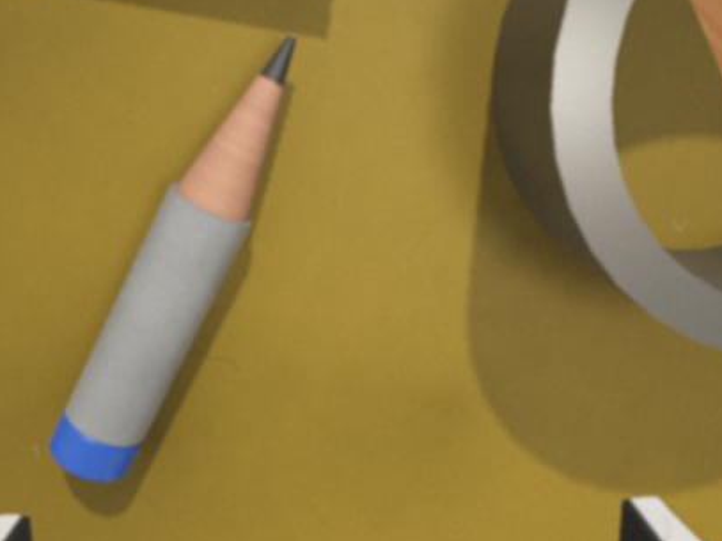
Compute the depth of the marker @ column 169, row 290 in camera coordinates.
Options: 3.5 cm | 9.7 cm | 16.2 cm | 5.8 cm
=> 16.2 cm
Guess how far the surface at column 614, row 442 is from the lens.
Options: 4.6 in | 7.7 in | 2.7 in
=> 7.7 in
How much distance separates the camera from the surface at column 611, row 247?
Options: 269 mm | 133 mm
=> 133 mm
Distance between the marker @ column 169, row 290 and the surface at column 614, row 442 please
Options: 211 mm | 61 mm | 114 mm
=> 114 mm
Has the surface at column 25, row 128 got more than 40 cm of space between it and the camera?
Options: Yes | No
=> No
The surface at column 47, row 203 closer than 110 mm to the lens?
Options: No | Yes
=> No
